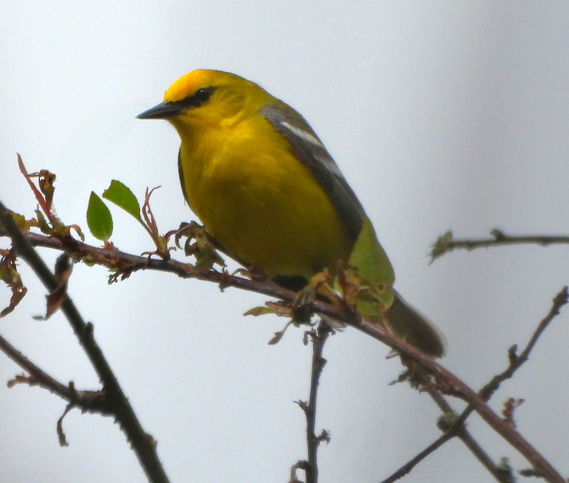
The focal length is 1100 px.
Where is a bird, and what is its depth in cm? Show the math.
Pixel: (269, 187)
Opposite edges: (173, 85), (433, 355)
Size in pixels = √((433 − 173)² + (355 − 85)²) = 375 px
Physical size ≈ 9.6 cm
Depth = focal length × physical size ÷ size in pixels = 1100 × 9.6 ÷ 375 = 28.2 cm
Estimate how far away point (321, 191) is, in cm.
28.4
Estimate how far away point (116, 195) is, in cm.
19.3
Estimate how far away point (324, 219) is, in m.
0.277
